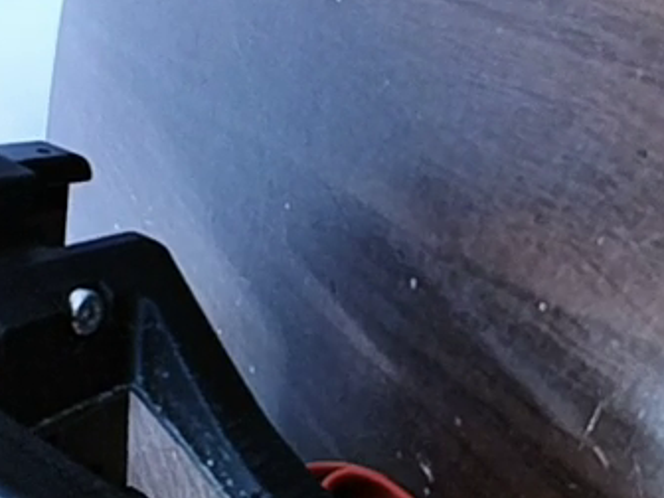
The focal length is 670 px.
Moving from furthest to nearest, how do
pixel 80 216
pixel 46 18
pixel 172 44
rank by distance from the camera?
pixel 46 18 → pixel 80 216 → pixel 172 44

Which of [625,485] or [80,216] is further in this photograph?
[80,216]

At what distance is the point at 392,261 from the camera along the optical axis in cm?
11.0

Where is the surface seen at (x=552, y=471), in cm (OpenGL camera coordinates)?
(2.8, -2.9, -8.0)

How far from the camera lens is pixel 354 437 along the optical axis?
0.122 meters

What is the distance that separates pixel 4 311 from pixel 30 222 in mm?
32

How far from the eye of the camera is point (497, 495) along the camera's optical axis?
8.9 centimetres

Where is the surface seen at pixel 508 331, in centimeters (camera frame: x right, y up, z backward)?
(2.4, -1.1, -8.7)

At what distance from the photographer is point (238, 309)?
0.553 ft

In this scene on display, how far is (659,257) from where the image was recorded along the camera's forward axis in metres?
0.067

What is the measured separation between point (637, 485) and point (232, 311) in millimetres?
120

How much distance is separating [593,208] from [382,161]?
1.76 inches

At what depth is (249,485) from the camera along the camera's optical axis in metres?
0.087

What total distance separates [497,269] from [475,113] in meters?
0.023

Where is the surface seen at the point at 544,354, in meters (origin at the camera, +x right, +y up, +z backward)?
(0.027, -0.014, -0.082)

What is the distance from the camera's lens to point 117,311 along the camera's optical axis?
0.343 ft

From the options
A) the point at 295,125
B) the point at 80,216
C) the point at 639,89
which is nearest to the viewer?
the point at 639,89

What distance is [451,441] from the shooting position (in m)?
0.098

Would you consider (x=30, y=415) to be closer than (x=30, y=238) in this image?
Yes

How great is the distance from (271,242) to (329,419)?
0.042m

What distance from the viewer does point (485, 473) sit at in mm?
92

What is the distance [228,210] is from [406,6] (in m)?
0.082

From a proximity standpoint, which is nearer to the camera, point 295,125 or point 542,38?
point 542,38
